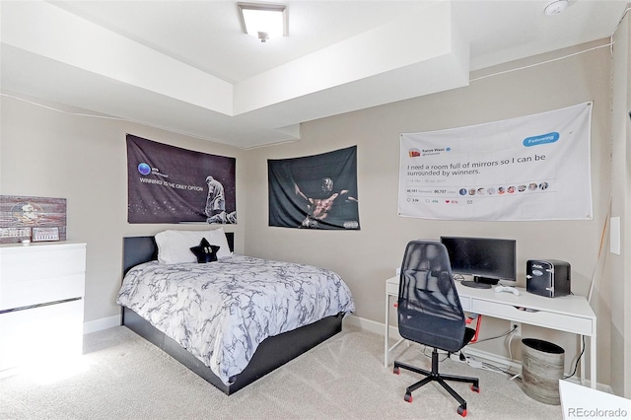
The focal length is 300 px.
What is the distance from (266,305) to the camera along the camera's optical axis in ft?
7.59

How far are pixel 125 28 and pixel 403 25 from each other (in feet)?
6.72

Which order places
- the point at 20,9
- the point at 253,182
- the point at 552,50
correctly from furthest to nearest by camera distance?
the point at 253,182, the point at 552,50, the point at 20,9

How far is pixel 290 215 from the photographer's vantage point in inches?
162

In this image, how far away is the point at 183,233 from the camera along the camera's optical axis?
3688 millimetres

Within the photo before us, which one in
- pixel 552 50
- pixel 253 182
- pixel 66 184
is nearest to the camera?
pixel 552 50

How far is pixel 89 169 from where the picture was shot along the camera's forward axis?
3.14m

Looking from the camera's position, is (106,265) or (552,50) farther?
(106,265)

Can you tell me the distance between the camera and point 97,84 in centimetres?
243

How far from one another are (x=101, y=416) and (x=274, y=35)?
2.80 metres

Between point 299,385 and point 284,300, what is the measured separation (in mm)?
628

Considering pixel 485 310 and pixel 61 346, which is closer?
pixel 485 310

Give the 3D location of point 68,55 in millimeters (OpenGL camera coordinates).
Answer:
(-1750, 1093, -2100)

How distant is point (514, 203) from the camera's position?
2.51m

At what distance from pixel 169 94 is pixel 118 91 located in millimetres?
398

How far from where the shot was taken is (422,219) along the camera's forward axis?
9.86 feet

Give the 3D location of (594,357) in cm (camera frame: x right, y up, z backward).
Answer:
(161, -85, -171)

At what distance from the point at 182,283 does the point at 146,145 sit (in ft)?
6.32

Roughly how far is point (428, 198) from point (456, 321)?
1341 mm

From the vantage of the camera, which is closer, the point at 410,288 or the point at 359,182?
the point at 410,288

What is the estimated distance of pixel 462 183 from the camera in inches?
108

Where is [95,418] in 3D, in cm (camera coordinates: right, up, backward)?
(-136, -129, -183)

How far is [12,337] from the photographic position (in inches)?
90.3
